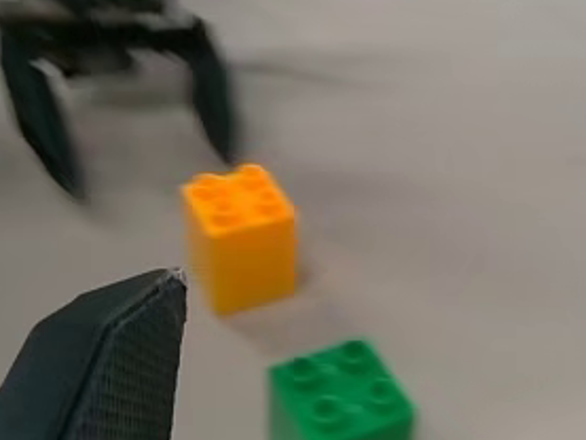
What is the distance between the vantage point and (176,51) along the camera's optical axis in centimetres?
37.9

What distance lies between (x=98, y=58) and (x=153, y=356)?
0.306 m

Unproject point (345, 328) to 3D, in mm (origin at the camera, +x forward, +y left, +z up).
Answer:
(280, -18, -36)

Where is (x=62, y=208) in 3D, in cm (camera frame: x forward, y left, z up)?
(33.5, 9.0, 0.5)

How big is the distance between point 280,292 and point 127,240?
0.066 meters

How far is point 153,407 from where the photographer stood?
0.089m

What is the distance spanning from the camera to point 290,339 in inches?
10.90

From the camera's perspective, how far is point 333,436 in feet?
0.683

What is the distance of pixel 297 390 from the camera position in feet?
0.718

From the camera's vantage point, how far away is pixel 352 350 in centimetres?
23.0

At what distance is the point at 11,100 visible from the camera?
342 millimetres

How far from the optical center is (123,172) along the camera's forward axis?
1.160 ft

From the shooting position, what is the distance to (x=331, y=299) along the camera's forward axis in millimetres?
293

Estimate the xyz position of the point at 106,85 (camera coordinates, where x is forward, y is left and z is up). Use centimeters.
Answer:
(41.2, 8.9, 6.5)

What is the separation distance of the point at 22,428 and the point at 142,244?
253mm
